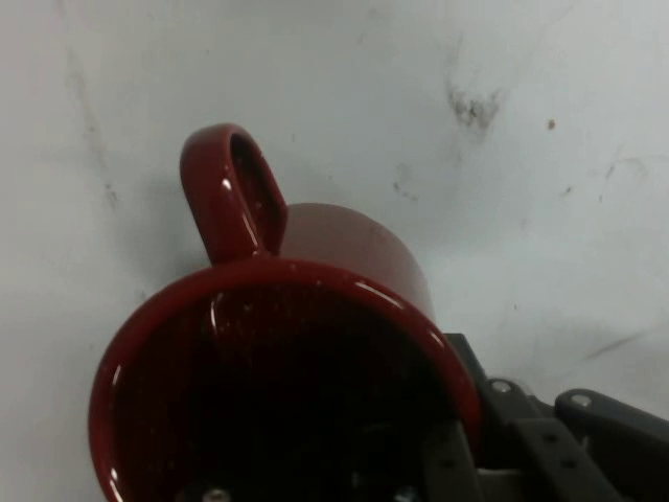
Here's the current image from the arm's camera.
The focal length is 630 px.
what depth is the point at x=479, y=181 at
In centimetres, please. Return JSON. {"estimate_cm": 24.2}
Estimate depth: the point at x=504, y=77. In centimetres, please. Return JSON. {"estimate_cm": 23.6}
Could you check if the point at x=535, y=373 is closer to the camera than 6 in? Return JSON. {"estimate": false}
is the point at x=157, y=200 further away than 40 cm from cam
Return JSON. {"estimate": false}
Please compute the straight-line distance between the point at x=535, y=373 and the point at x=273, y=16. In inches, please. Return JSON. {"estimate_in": 6.8}
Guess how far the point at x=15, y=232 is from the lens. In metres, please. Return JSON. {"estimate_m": 0.262}
